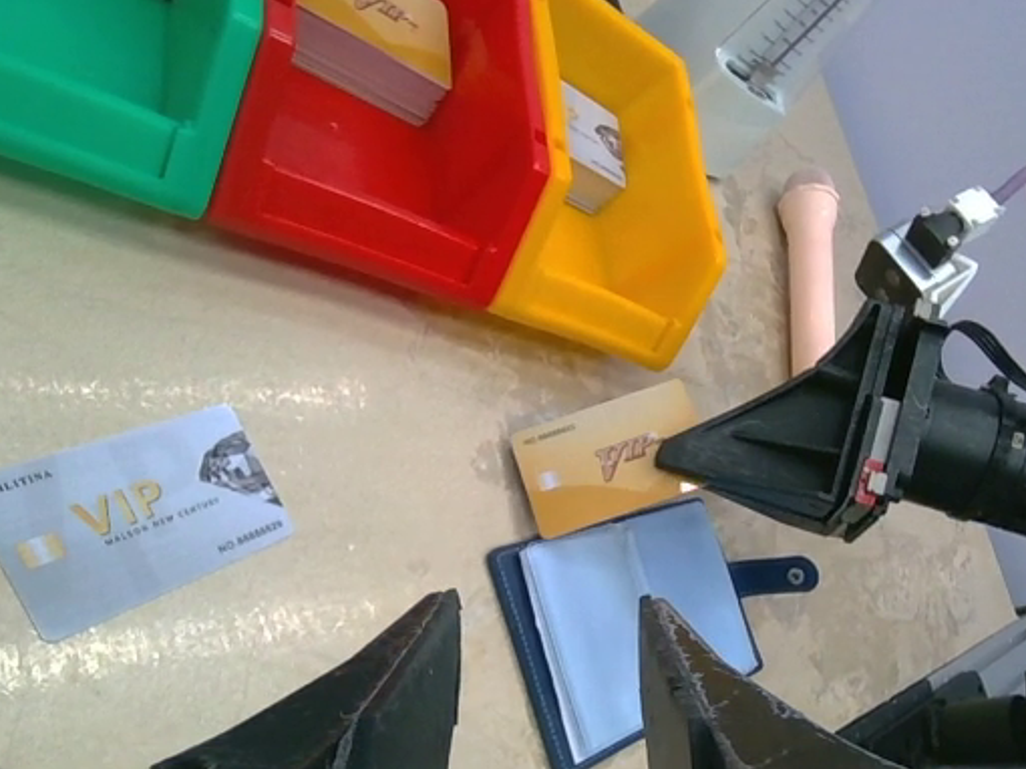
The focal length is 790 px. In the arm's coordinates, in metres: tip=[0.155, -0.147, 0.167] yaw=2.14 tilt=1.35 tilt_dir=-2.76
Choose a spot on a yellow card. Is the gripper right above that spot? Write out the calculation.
Yellow card: at (405, 33)
Spot straight below the gripper: (244, 710)
Error right in the image: about 0.003 m
Error up in the image: about 0.301 m
Image right, in the arm's axes = (cos(yaw), sin(yaw)) = (cos(2.14), sin(2.14)) = (-0.539, 0.842)
Image up, in the arm's axes = (-sin(yaw), cos(yaw)) = (-0.842, -0.539)
Move = error right * image right + error up * image up = 0.003 * (-0.539, 0.842) + 0.301 * (-0.842, -0.539) = (-0.255, -0.160) m
Goal = tip + move = (0.155, -0.147) + (-0.255, -0.160) = (-0.100, -0.307) m
Length of the move = sqrt((-0.255)^2 + (-0.160)^2) = 0.301 m
Lined up (within 0.02 m)? 0.301 >= 0.02, so no
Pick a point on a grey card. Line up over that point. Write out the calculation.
Grey card: at (97, 526)
Spot straight below the gripper: (244, 710)
Error right in the image: about -0.056 m
Error up in the image: about 0.050 m
Image right, in the arm's axes = (cos(yaw), sin(yaw)) = (cos(2.14), sin(2.14)) = (-0.539, 0.842)
Image up, in the arm's axes = (-sin(yaw), cos(yaw)) = (-0.842, -0.539)
Move = error right * image right + error up * image up = -0.056 * (-0.539, 0.842) + 0.050 * (-0.842, -0.539) = (-0.012, -0.074) m
Goal = tip + move = (0.155, -0.147) + (-0.012, -0.074) = (0.143, -0.221) m
Length of the move = sqrt((-0.012)^2 + (-0.074)^2) = 0.075 m
Lined up already (within 0.02 m)? 0.075 >= 0.02, so no
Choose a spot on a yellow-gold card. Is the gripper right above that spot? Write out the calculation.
Yellow-gold card: at (588, 470)
Spot straight below the gripper: (244, 710)
Error right in the image: about 0.120 m
Error up in the image: about 0.115 m
Image right, in the arm's axes = (cos(yaw), sin(yaw)) = (cos(2.14), sin(2.14)) = (-0.539, 0.842)
Image up, in the arm's axes = (-sin(yaw), cos(yaw)) = (-0.842, -0.539)
Move = error right * image right + error up * image up = 0.120 * (-0.539, 0.842) + 0.115 * (-0.842, -0.539) = (-0.162, 0.039) m
Goal = tip + move = (0.155, -0.147) + (-0.162, 0.039) = (-0.007, -0.108) m
Length of the move = sqrt((-0.162)^2 + 0.039^2) = 0.167 m
Lined up (within 0.02 m)? 0.167 >= 0.02, so no
